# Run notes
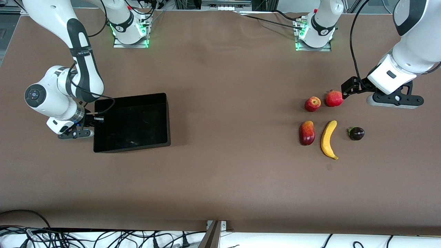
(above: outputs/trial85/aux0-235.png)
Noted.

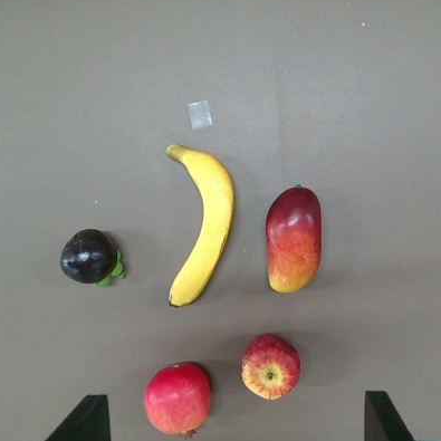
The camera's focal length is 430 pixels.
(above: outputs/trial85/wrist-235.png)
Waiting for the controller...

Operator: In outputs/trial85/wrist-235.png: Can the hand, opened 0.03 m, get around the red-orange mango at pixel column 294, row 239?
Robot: no
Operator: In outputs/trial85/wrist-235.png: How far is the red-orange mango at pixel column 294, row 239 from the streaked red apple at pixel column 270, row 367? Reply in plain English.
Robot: approx 0.146 m
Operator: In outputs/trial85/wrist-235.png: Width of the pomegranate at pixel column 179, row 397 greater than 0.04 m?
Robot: yes
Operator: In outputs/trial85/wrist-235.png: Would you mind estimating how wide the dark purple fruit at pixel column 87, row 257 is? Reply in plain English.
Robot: 0.058 m, roughly.
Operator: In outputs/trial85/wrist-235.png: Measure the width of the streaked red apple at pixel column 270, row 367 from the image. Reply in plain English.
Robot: About 0.069 m across.
